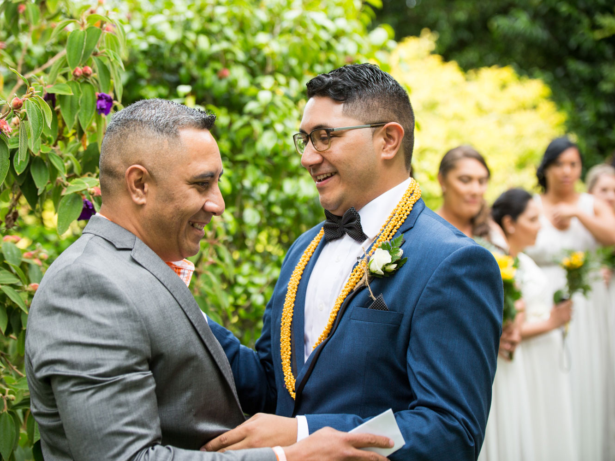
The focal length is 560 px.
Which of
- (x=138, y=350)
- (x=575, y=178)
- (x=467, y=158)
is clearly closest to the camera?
(x=138, y=350)

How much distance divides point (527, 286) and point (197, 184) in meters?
3.33

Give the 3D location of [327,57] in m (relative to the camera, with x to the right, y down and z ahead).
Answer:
(0.13, -1.15, 3.70)

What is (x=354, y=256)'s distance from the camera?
219 centimetres

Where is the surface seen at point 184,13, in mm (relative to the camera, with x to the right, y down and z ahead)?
(-760, -1341, 3420)

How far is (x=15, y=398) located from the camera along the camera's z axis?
2.10 metres

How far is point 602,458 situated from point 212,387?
506 cm

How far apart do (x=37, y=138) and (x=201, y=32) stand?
203 centimetres

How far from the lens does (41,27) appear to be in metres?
3.00

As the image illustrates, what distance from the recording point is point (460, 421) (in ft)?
5.73

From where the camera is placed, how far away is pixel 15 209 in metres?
2.32

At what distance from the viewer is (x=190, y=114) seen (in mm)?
1787

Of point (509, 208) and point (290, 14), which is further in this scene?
point (509, 208)

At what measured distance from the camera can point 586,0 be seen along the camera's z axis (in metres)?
11.7

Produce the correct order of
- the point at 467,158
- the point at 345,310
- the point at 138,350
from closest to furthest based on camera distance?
the point at 138,350 < the point at 345,310 < the point at 467,158

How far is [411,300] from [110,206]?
1.03 metres

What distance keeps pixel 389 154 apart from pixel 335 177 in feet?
0.75

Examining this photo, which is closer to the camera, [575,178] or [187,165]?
[187,165]

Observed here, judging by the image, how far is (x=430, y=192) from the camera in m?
6.59

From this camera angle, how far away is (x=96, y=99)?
2200 mm

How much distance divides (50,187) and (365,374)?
1.43m

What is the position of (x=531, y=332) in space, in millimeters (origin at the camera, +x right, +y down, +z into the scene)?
(1747, 797, 4369)

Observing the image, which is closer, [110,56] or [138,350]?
[138,350]
